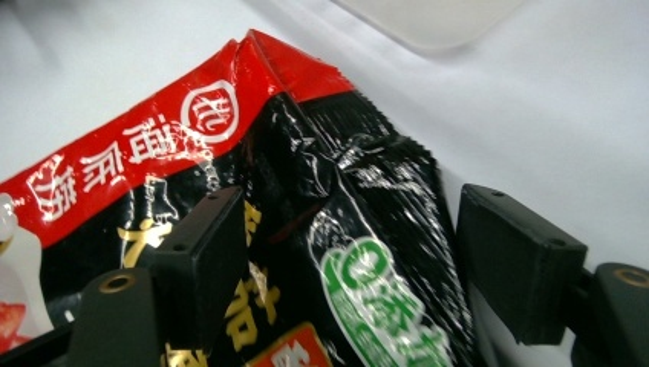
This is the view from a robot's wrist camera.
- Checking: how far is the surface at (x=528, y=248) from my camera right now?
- 0.066 m.
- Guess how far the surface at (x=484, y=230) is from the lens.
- 0.080 m.
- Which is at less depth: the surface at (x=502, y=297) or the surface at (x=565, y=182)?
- The surface at (x=502, y=297).
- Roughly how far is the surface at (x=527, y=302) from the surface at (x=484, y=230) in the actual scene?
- 0.018 m.
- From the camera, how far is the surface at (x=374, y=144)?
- 0.086 m.
